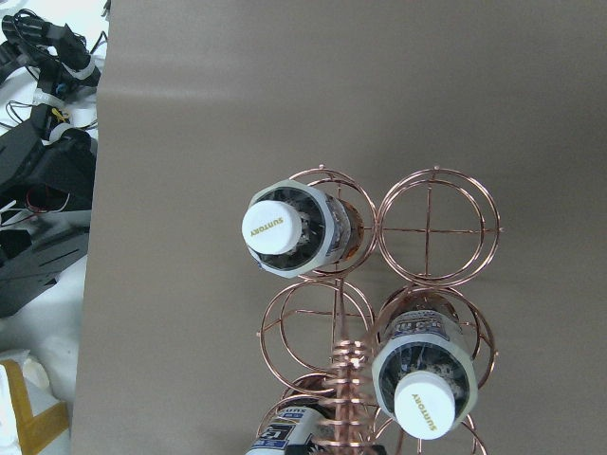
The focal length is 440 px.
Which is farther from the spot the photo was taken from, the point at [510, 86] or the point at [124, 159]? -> point at [124, 159]
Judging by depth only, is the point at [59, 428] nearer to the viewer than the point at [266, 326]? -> No.
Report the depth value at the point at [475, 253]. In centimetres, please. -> 50
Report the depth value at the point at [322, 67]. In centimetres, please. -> 52
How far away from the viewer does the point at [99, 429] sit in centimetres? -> 58
